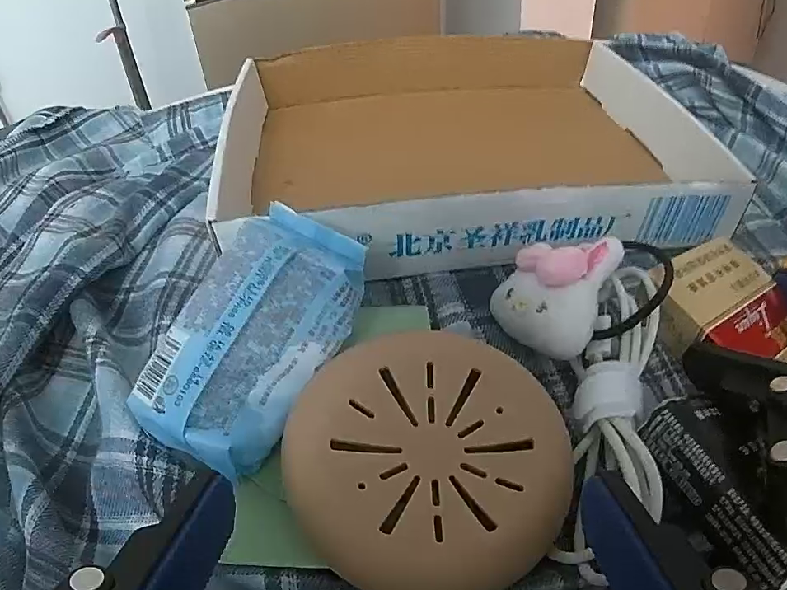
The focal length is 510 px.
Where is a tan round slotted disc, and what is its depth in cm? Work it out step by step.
Location: (424, 452)
Edges: (283, 469), (572, 469)
Size in the image = 572 - 283 = 289 px
Physical size ≈ 7.8 cm
Distance from the camera = focal length × physical size / size in the image = 510 × 7.8 / 289 = 13.8 cm
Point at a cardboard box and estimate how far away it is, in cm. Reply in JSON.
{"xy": [438, 152], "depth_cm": 26.5}
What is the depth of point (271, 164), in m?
0.26
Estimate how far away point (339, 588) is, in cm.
12.6
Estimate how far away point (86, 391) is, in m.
0.18
